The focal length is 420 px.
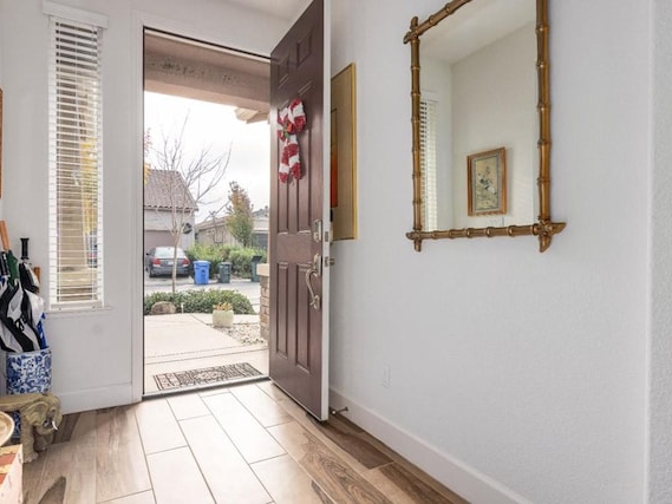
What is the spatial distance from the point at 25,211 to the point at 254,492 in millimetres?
2048

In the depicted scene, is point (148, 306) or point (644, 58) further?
point (148, 306)

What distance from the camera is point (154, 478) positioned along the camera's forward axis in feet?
6.11

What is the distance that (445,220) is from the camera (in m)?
1.76

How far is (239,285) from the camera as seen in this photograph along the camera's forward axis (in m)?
8.26

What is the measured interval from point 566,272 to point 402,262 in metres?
0.87

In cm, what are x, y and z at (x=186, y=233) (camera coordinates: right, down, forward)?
(-275, -35, 780)

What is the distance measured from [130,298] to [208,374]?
0.97 m

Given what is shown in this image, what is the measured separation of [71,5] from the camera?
8.50 ft

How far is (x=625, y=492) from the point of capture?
3.74 feet

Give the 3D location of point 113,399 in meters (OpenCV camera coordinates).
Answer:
(-1.41, 0.94, 2.71)

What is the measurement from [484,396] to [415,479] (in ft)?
1.77

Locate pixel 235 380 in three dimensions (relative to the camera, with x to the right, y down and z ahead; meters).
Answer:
(-0.75, 0.96, 3.17)

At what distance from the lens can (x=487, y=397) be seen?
1586 mm

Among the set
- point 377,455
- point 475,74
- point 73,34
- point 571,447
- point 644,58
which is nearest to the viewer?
point 644,58

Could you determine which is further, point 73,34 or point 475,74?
point 73,34

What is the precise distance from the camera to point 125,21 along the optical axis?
273 centimetres

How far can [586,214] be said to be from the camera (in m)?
1.23

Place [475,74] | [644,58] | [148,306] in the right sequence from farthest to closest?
[148,306]
[475,74]
[644,58]

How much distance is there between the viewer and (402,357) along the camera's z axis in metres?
2.07

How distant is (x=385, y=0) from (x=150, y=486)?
100 inches

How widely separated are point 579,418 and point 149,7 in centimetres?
328

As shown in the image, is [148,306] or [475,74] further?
[148,306]
